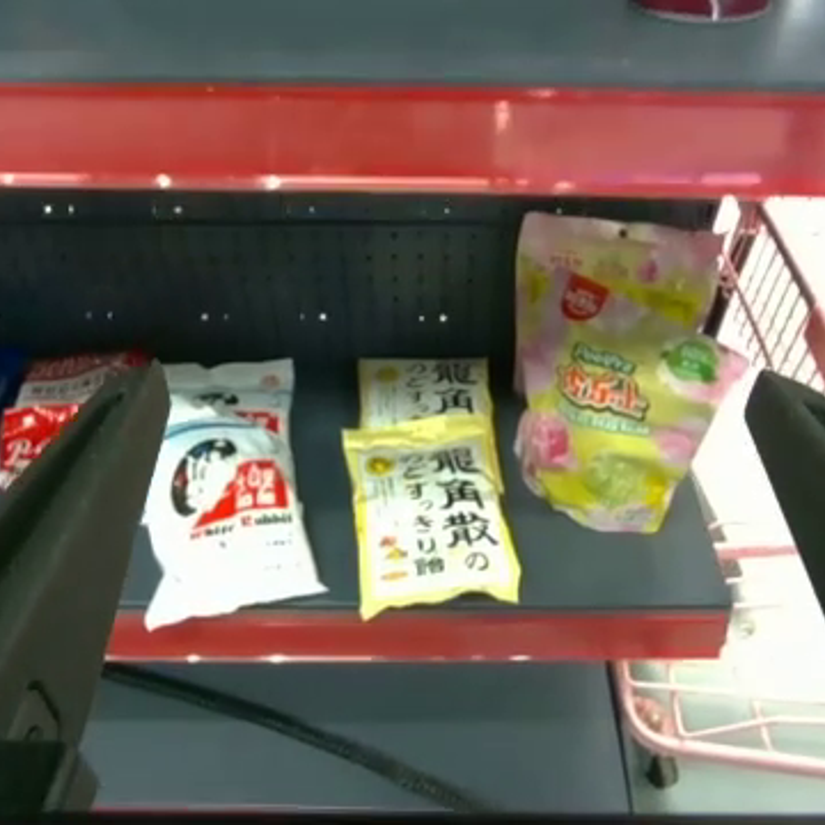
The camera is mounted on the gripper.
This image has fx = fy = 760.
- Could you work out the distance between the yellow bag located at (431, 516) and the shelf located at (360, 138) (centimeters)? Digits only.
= 37.3
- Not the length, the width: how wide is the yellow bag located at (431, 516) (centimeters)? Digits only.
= 11.8
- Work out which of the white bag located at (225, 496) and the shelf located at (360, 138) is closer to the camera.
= shelf
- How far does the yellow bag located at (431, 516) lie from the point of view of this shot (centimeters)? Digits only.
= 62.2
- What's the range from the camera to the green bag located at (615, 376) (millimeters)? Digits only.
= 563
